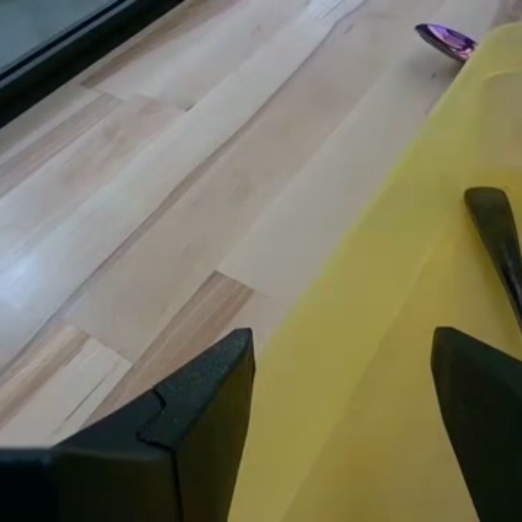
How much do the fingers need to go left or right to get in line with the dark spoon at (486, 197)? 3.0 in right to line up with the dark spoon at (486, 197).
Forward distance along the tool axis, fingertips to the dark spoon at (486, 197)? About 4.8 in, forward only.
